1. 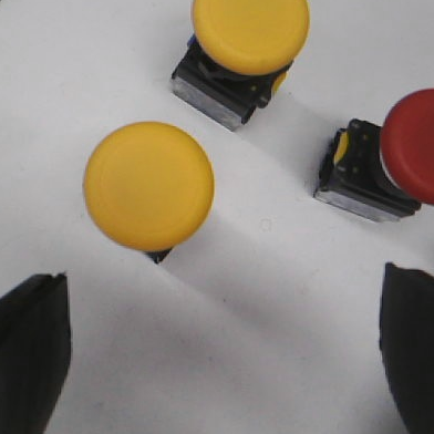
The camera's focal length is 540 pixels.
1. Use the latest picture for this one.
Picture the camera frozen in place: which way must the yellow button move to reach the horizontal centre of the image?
Right
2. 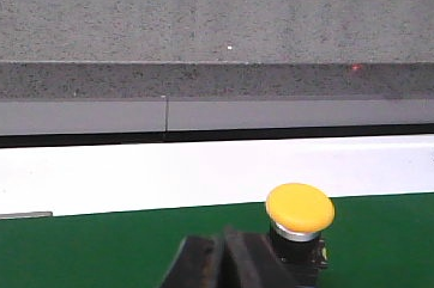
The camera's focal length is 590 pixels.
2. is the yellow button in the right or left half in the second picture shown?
Right
